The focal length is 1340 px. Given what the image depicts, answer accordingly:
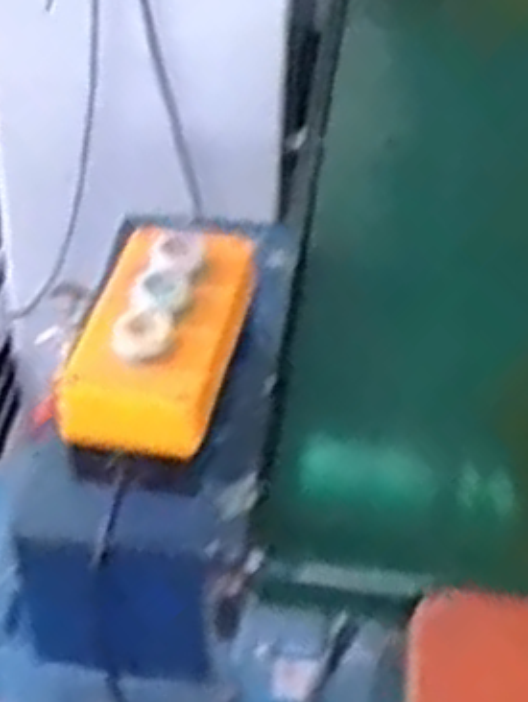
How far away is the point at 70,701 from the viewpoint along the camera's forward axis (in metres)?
1.278

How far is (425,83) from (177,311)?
548mm

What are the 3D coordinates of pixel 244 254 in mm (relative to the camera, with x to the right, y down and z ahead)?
(-11, -55, 755)

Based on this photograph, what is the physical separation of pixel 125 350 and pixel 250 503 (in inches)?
4.04

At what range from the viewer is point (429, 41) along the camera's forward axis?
48.15 inches

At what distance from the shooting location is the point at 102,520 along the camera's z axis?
671 millimetres

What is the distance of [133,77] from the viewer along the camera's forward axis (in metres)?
1.292

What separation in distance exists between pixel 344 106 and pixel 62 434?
476 millimetres

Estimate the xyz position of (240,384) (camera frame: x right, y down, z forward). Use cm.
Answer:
(-1.3, 1.9, 74.9)

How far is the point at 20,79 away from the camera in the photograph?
1374mm

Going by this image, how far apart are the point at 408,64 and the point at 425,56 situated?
1.43 inches

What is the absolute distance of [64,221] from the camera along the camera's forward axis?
4.585ft

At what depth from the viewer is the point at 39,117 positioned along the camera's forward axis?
1375 millimetres

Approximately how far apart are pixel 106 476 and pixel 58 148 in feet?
2.419

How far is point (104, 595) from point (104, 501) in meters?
0.049

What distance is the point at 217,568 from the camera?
0.674 meters

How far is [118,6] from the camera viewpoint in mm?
1248

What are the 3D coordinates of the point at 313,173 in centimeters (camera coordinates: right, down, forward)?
(3.5, -12.9, 97.7)
